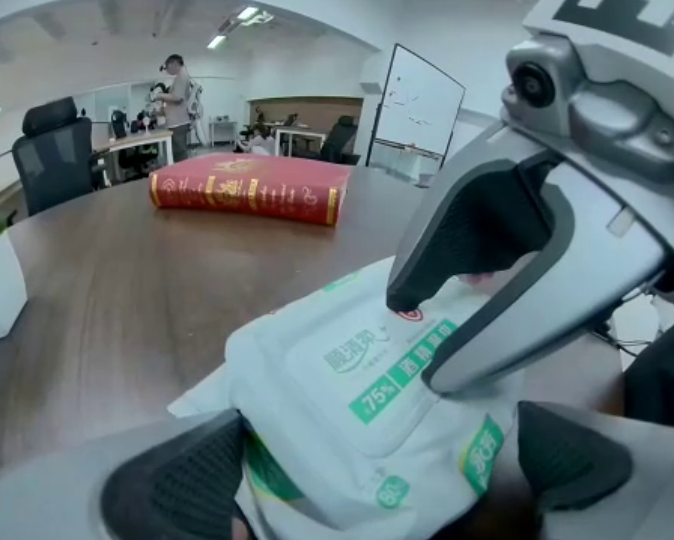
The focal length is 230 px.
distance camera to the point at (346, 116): 3311 mm
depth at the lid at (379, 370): 93 mm
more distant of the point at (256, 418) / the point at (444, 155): the point at (444, 155)
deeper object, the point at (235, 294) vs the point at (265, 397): the point at (235, 294)
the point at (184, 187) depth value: 284 mm
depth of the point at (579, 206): 57 mm
